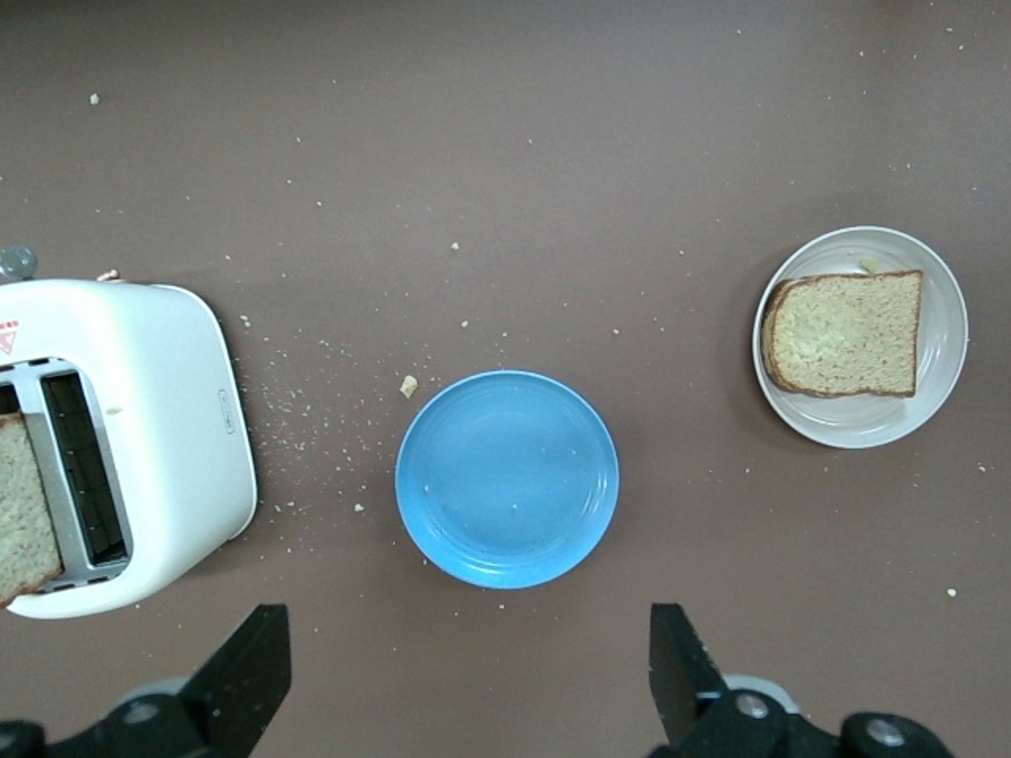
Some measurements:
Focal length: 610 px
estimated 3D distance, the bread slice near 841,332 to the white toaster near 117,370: 56.7 centimeters
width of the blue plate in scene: 19.7 centimeters
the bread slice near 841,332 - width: 14.0 centimeters
